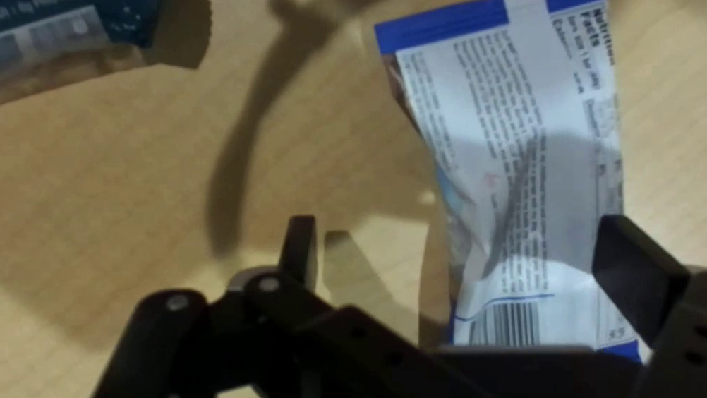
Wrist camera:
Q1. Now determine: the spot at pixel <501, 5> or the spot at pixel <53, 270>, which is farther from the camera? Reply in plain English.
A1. Looks like the spot at pixel <53, 270>.

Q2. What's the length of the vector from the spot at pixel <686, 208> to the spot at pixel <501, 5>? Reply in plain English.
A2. Somewhere around 3.7 inches.

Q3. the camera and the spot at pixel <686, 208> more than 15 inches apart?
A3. nope

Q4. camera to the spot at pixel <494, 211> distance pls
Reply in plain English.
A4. The camera is 5.8 inches from the spot at pixel <494, 211>.

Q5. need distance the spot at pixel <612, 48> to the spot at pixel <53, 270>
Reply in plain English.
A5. Approximately 8.0 inches.

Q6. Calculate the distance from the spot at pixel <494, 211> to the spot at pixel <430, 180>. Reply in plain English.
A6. ~1.2 inches

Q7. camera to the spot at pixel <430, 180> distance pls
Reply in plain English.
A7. It's 6.8 inches away.

